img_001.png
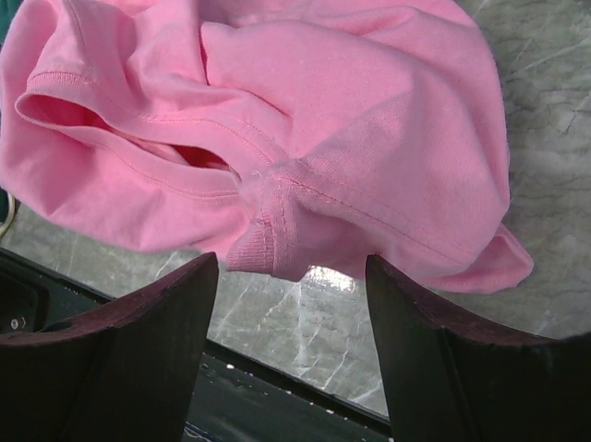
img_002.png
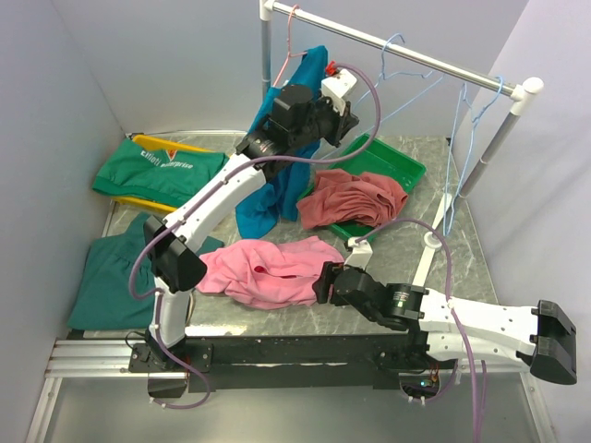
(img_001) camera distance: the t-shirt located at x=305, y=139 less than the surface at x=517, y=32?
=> yep
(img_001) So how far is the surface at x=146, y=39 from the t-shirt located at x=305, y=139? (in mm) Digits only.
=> 152
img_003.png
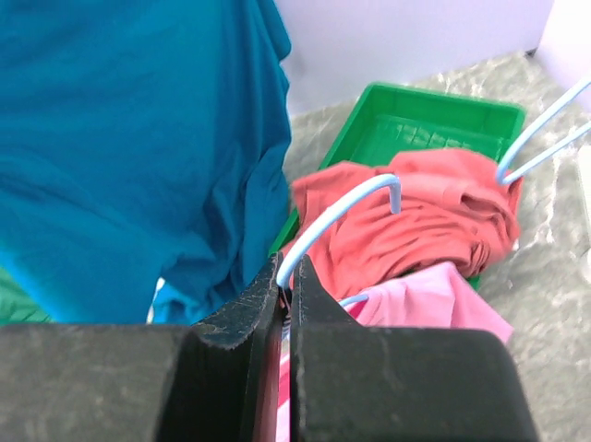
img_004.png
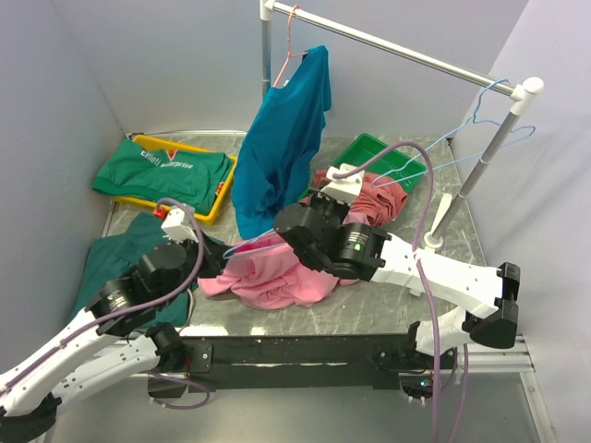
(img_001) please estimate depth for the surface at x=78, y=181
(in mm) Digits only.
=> 229
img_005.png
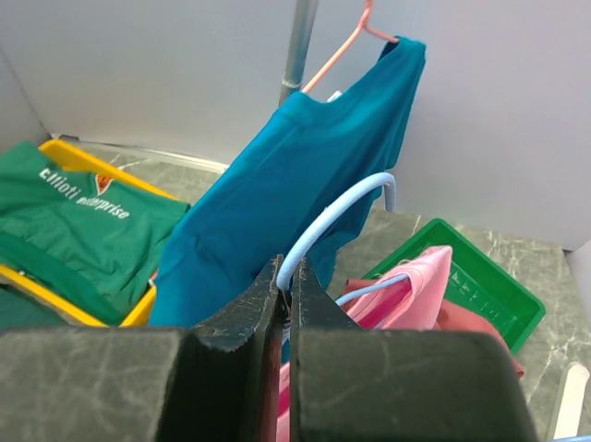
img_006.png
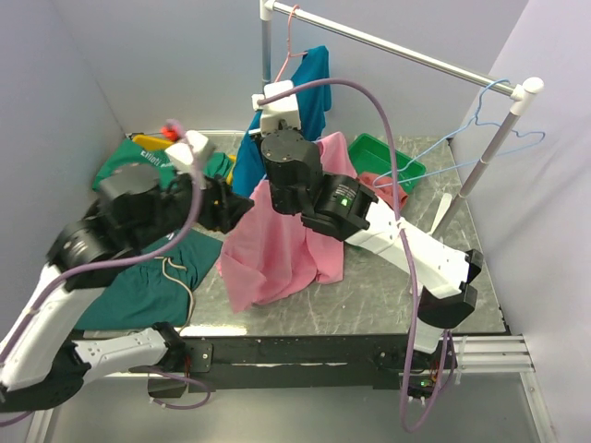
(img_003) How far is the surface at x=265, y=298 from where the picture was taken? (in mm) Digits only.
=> 96
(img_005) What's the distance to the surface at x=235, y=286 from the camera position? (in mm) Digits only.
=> 394
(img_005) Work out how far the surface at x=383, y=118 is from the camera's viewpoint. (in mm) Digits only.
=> 502
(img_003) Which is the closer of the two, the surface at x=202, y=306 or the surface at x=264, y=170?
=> surface at x=202, y=306
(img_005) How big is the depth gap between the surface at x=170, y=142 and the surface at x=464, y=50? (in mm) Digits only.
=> 247
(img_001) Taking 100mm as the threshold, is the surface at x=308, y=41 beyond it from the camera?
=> yep
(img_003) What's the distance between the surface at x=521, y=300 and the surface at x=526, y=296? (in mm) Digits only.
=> 10
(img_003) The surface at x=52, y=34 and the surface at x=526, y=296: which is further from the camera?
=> surface at x=526, y=296
